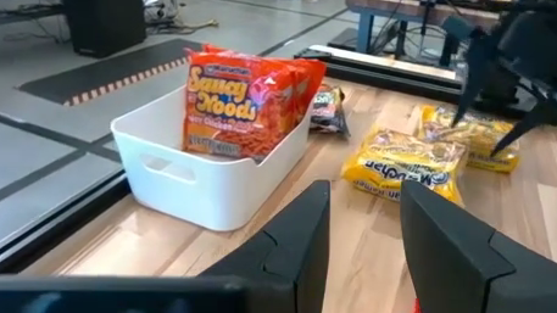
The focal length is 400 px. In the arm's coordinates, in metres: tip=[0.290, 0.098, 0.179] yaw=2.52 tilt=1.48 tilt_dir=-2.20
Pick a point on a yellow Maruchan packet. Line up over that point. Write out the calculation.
Yellow Maruchan packet: pixel (395, 158)
Where the gripper would land: below the image
Gap right in the image ≈ 0.067 m
Gap up in the image ≈ 0.289 m
Image right, in the arm's axes = (cos(yaw), sin(yaw)) = (cos(2.52), sin(2.52)) = (-0.813, 0.582)
Image up, in the arm's axes = (-sin(yaw), cos(yaw)) = (-0.582, -0.813)
Move = gap right × image right + gap up × image up = 0.067 × (-0.813, 0.582) + 0.289 × (-0.582, -0.813) = (-0.223, -0.196) m
Goal = tip + move = (0.290, 0.098) + (-0.223, -0.196) = (0.067, -0.098) m
Length of the move = √((-0.223)² + (-0.196)²) = 0.297 m
Lined up to begin with (within 0.02 m)? 0.297 ≥ 0.02, so no
